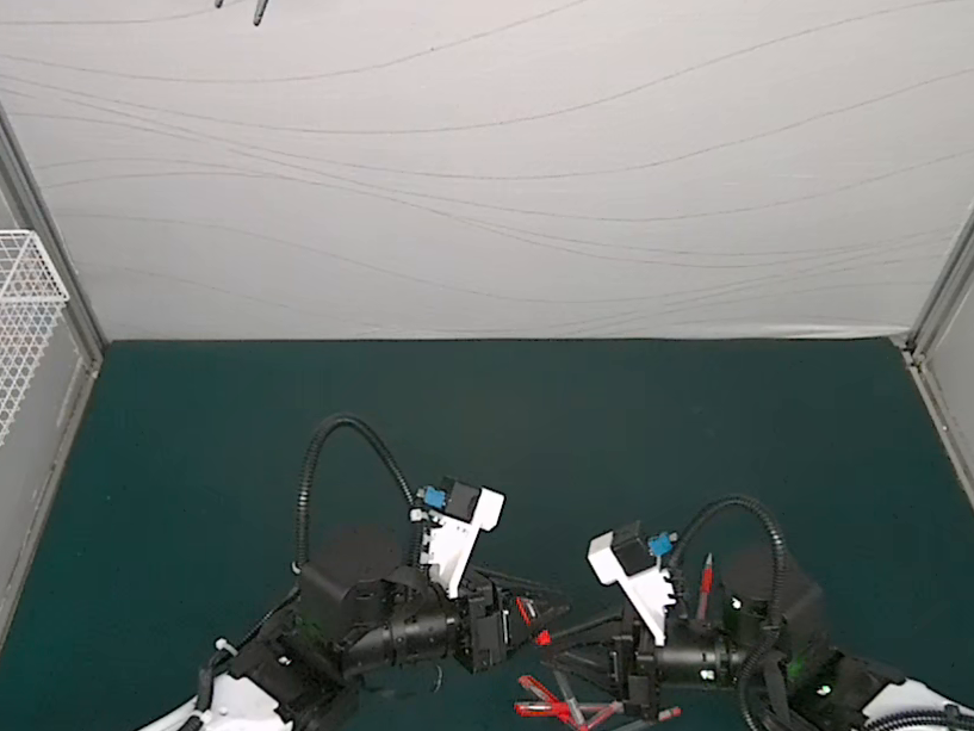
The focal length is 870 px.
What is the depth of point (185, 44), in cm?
92.7
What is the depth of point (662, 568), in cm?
69.1
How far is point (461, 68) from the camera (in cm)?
94.9
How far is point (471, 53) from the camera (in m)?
0.935
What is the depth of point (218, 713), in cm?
56.3
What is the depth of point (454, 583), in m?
0.690
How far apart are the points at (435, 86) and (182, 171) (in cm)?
32.8
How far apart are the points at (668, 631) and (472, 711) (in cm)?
28.7
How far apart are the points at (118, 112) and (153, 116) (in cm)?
3.7
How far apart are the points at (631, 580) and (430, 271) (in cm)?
60.9
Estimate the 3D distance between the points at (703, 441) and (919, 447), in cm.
28.5
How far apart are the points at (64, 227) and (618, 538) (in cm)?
83.3
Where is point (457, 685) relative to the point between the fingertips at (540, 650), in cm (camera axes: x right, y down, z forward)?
-7.1, 1.7, -4.1
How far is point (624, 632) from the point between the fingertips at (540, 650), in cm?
8.4
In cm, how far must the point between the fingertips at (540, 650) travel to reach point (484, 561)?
11.3
